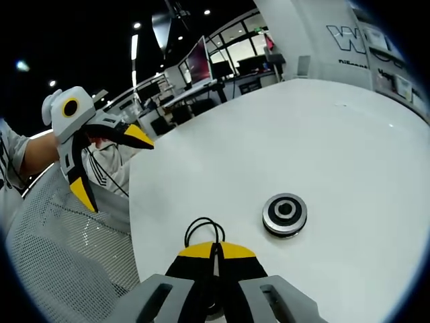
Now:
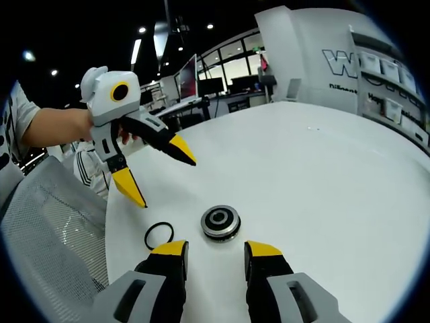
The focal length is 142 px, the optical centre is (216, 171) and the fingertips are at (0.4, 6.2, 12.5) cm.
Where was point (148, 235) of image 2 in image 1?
[189, 231]
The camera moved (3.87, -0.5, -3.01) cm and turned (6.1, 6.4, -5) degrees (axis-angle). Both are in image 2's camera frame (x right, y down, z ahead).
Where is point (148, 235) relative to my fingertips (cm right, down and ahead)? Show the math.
In image 1: (189, 231)
Lens distortion: too large to triangulate
Depth ~ 16.4 cm
Right of the camera ~ -9.3 cm
Down from the camera ~ 8.7 cm
Offset = (right, down, depth) - fingertips = (-9.3, 8.7, 16.4) - (0.4, 6.2, 12.5) = (-9.7, 2.5, 3.9) cm
Would the fingertips close on that exact spot? no
